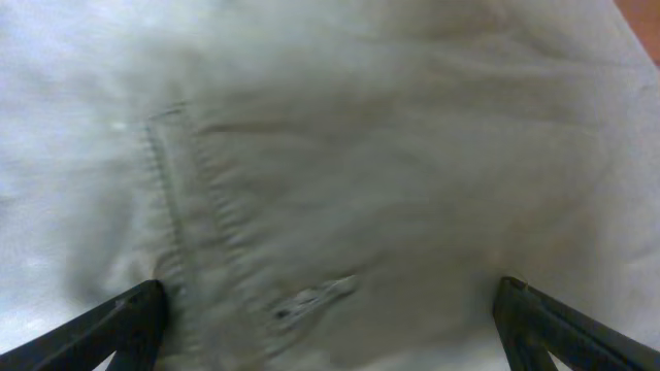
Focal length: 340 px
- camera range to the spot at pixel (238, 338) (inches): 3.6
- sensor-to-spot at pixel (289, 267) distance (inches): 3.8
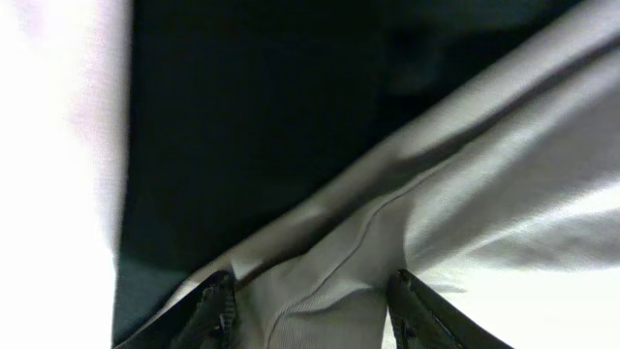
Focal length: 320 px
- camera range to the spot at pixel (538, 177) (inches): 3.0
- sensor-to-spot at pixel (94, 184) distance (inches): 3.0
